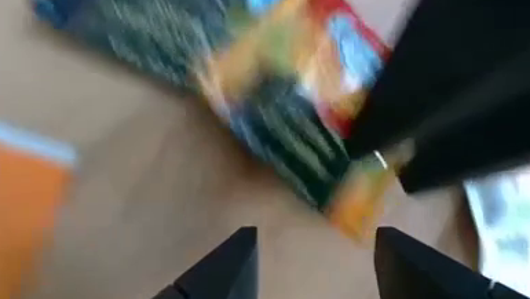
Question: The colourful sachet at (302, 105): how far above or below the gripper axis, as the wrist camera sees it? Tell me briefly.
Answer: Nudge it 2.6 centimeters up.

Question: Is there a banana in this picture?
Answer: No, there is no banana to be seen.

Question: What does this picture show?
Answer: It is a blurry close-up of shiny, colourful packaging on a brownish surface, with dark gripper parts in view.

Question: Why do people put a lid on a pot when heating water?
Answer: A lid traps heat, so the water boils sooner.

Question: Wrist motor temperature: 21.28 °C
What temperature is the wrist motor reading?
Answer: 21.28 °C

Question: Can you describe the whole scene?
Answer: Shiny packaging in dark green, orange and red lies on a tan-brown surface, and the image is quite blurred. Something orange with a pale edge is at the left, and a whitish item is at the right. Black shapes reach in from the right side and the bottom edge.

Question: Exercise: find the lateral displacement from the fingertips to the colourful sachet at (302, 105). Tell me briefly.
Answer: 0.4 centimeters left, more or less.

